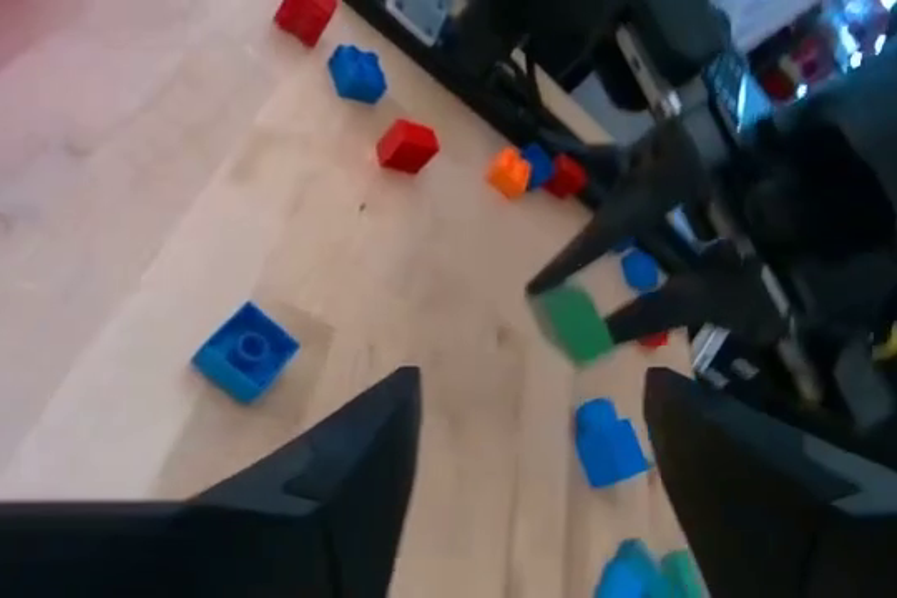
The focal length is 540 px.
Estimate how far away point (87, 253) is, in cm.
23.1
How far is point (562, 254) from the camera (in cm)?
21.4
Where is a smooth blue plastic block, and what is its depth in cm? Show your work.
Pixel: (245, 356)
Opposite edges: (218, 386), (274, 323)
Size in pixels = sqrt((274 - 218)**2 + (386 - 323)**2) = 84 px
Real size ~ 3.7 cm
Depth = focal length * real size / size in pixels = 540 * 3.7 / 84 = 23.8 cm
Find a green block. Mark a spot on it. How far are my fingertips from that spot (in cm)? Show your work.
Where the fingertips would meet: pixel (529, 398), depth ~ 11.0 cm
Green block: pixel (572, 326), depth ~ 20.8 cm
Ahead = object depth - fingertip depth = 20.8 - 11.0 = 9.8 cm
Right of the fingertips ~ 2.6 cm
Down from the fingertips ~ -1.1 cm
Straight-line distance = sqrt(ahead**2 + right**2 + down**2) = sqrt(9.8**2 + 2.6**2 + (-1.1)**2) = 10.2 cm
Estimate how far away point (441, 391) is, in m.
0.333
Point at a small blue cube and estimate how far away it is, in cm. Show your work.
Pixel: (535, 155)
Opposite edges: (534, 143), (542, 185)
Size in pixels = sqrt((542 - 534)**2 + (185 - 143)**2) = 43 px
Real size ~ 4.0 cm
Depth = focal length * real size / size in pixels = 540 * 4.0 / 43 = 50.2 cm
